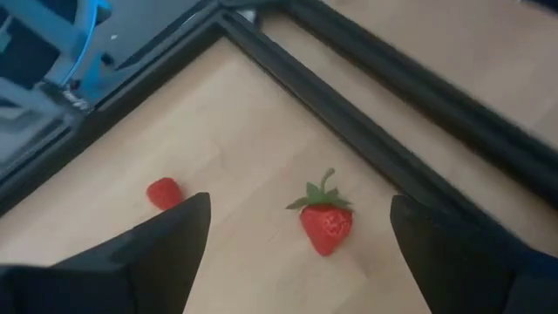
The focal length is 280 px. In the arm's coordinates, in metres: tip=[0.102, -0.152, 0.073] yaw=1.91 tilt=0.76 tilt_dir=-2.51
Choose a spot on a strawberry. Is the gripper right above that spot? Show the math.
Strawberry: at (325, 221)
Going straight down, the gripper lands at: (328, 229)
Offset right in the picture ≈ -0.001 m
Offset up in the picture ≈ 0.005 m
Picture right, in the arm's axes = (cos(yaw), sin(yaw)) = (cos(1.91), sin(1.91)) = (-0.333, 0.943)
Picture up, in the arm's axes = (-sin(yaw), cos(yaw)) = (-0.943, -0.333)
Move = offset right · picture right + offset up · picture up = -0.001 · (-0.333, 0.943) + 0.005 · (-0.943, -0.333) = (-0.004, -0.003) m
New position = tip + move = (0.102, -0.152) + (-0.004, -0.003) = (0.098, -0.155) m
Distance to move = √((-0.004)² + (-0.003)²) = 0.005 m
Lined up (within 0.02 m)? 0.005 < 0.02, so yes
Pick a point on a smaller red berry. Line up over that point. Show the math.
Smaller red berry: at (164, 192)
Going straight down, the gripper lands at: (328, 229)
Offset right in the picture ≈ -0.127 m
Offset up in the picture ≈ 0.032 m
Picture right, in the arm's axes = (cos(yaw), sin(yaw)) = (cos(1.91), sin(1.91)) = (-0.333, 0.943)
Picture up, in the arm's axes = (-sin(yaw), cos(yaw)) = (-0.943, -0.333)
Move = offset right · picture right + offset up · picture up = -0.127 · (-0.333, 0.943) + 0.032 · (-0.943, -0.333) = (0.012, -0.130) m
New position = tip + move = (0.102, -0.152) + (0.012, -0.130) = (0.114, -0.282) m
Distance to move = √(0.012² + (-0.130)²) = 0.131 m
Already lined up (within 0.02 m)? 0.131 ≥ 0.02, so no
